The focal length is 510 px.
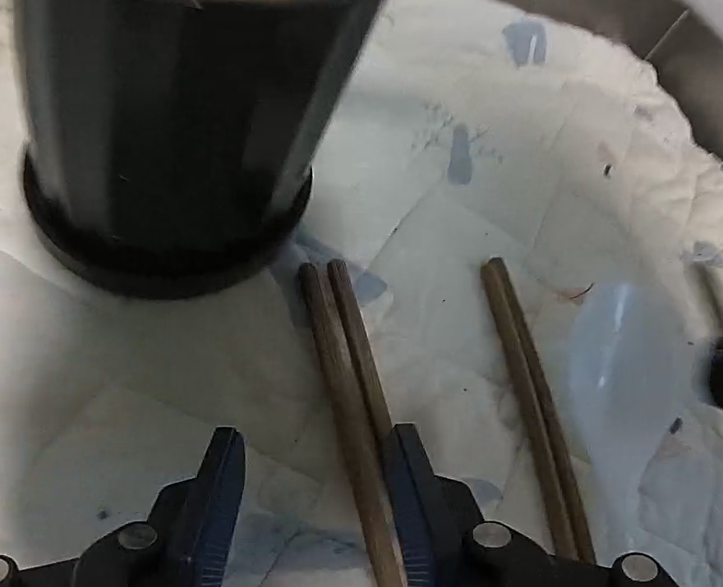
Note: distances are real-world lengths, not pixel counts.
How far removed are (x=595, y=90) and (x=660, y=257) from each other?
0.158 m

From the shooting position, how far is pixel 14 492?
0.377ft

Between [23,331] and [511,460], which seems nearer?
[23,331]

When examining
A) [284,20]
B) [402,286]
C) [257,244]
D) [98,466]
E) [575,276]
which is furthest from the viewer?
[575,276]

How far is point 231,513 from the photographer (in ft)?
0.329

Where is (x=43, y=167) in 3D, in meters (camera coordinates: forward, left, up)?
(0.127, 0.095, 0.039)

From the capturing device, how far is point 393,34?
0.279 meters

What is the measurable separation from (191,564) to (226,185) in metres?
0.095

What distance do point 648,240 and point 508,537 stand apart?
29.0 centimetres

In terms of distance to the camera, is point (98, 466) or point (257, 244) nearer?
point (98, 466)

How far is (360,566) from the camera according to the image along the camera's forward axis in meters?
0.145

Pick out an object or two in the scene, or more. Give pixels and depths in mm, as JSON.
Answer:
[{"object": "spoon", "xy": [620, 378], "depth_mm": 228}]

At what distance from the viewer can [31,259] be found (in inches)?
5.90

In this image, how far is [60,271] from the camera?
0.501ft

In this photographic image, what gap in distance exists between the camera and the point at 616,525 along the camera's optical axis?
0.187m

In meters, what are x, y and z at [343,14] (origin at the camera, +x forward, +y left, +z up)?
(0.097, 0.003, 0.060)

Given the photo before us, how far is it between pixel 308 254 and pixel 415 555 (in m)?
0.130

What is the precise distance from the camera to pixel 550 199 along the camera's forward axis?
0.274 m
